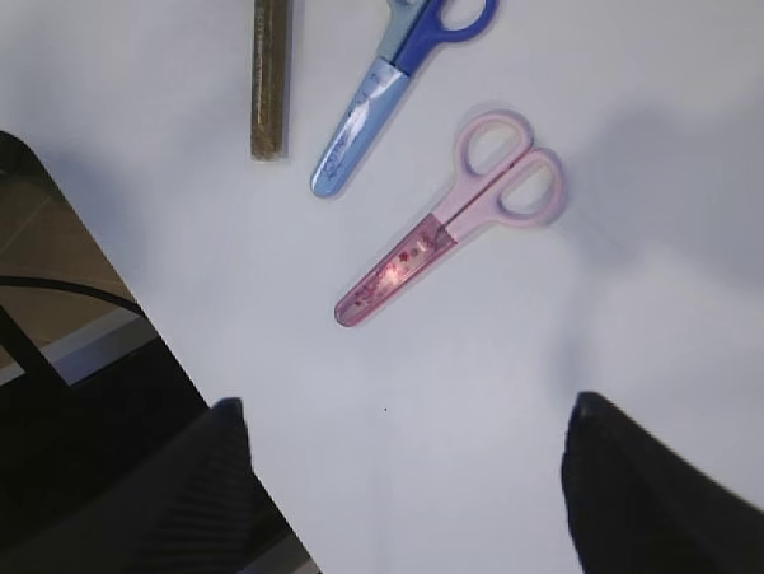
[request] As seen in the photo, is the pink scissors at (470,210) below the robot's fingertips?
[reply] no
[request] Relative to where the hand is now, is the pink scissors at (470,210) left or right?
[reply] right
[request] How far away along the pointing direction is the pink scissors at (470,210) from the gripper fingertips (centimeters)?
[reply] 16.2cm
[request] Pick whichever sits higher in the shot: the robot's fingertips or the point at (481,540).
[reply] the robot's fingertips
